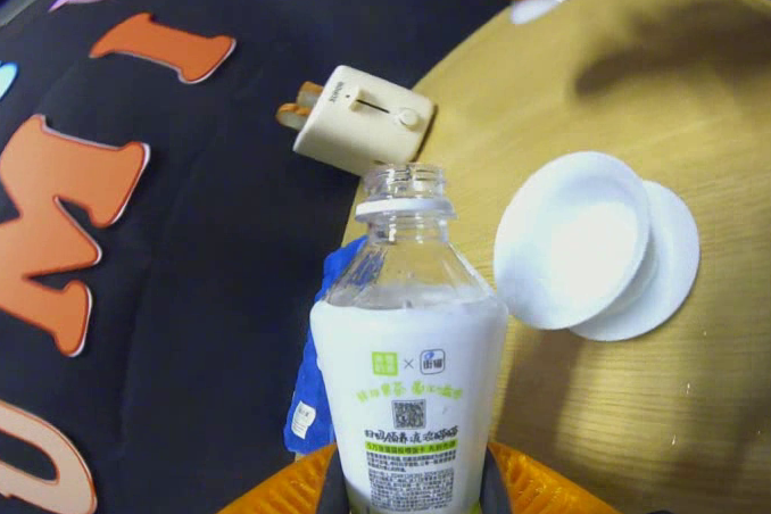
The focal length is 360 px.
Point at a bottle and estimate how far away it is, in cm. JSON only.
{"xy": [408, 317], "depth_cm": 9.0}
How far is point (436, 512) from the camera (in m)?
0.103
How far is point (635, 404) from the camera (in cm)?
15.1
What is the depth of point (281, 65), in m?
0.592
